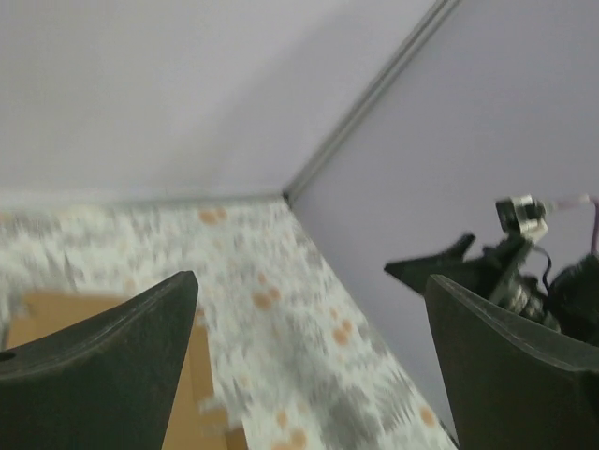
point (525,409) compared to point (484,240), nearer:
Point (525,409).
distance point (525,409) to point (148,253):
26 in.
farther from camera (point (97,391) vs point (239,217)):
Point (239,217).
